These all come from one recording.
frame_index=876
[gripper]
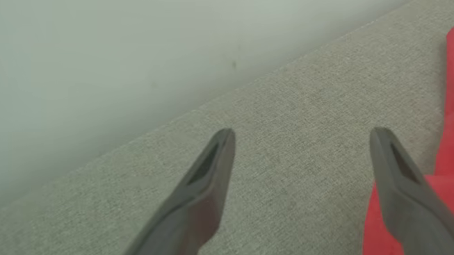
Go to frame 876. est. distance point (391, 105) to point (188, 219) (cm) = 20.0
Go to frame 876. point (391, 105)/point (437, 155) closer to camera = point (437, 155)
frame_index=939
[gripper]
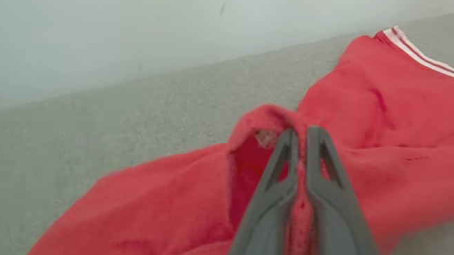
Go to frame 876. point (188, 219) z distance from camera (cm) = 8.2
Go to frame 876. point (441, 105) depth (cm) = 21.9
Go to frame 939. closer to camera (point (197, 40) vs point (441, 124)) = point (441, 124)
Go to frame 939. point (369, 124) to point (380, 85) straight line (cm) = 6.1
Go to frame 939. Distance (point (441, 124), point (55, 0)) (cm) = 41.9
